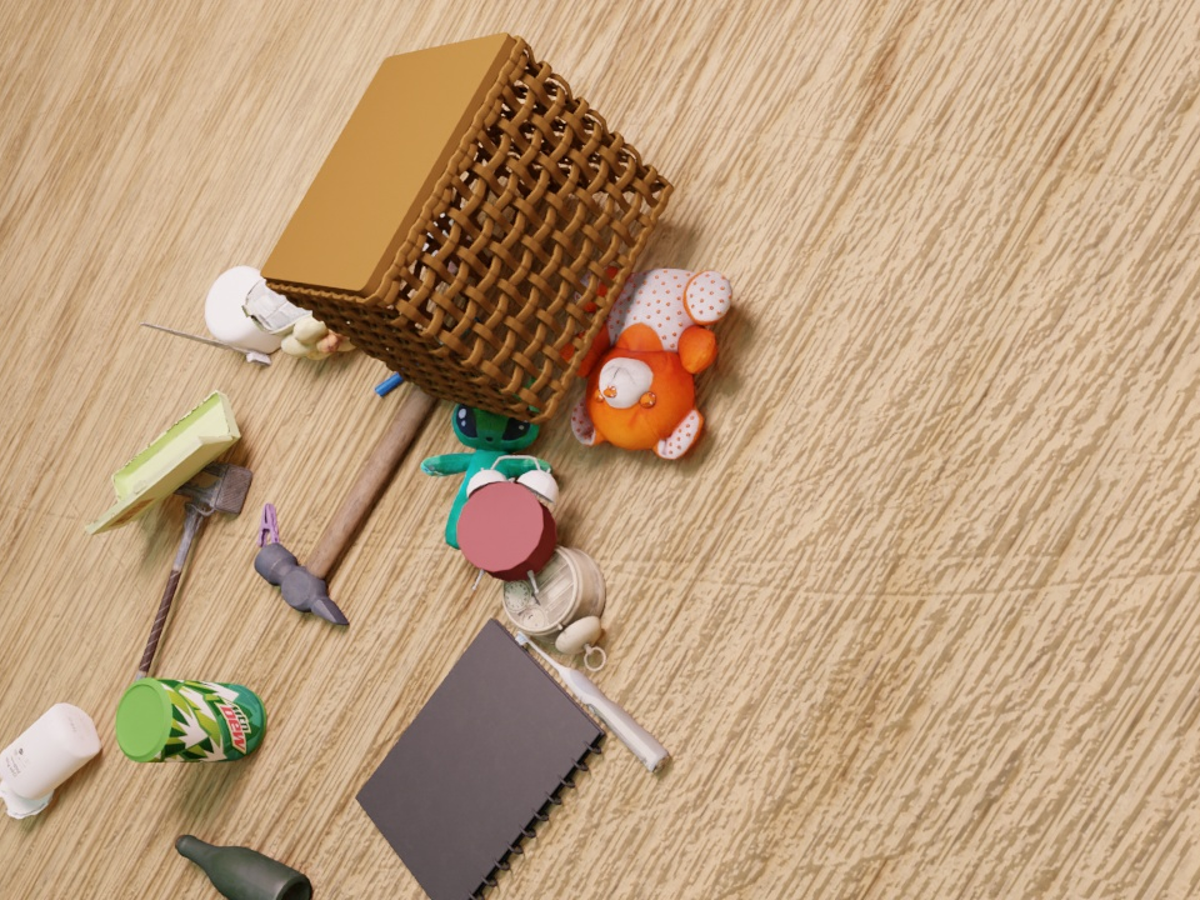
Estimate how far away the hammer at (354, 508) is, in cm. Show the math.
Edges: (413, 388), (321, 619)
Real span parallel to the image plane ≈ 26.3 cm
Span in the image = √((413 − 321)² + (619 − 388)²) = 249 px
Focal length ≈ 1150 px
Depth = focal length × real span ÷ span in the image = 1150 × 26.3 ÷ 249 = 121.5 cm
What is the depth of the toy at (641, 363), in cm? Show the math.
Edges: (671, 268), (631, 451)
Real span parallel to the image plane ≈ 16.9 cm
Span in the image = √((671 − 631)² + (451 − 268)²) = 187 px
Depth = focal length × real span ÷ span in the image = 1150 × 16.9 ÷ 187 = 103.9 cm
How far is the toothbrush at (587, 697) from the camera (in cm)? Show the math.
Edges: (518, 632), (658, 768)
Real span parallel to the image plane ≈ 17.5 cm
Span in the image = √((658 − 518)² + (768 − 632)²) = 195 px
Depth = focal length × real span ÷ span in the image = 1150 × 17.5 ÷ 195 = 103.2 cm
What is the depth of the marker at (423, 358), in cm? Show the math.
Edges: (387, 335), (471, 387)
Real span parallel to the image plane ≈ 10.5 cm
Span in the image = √((471 − 387)² + (387 − 335)²) = 99 px
Depth = focal length × real span ÷ span in the image = 1150 × 10.5 ÷ 99 = 122.0 cm
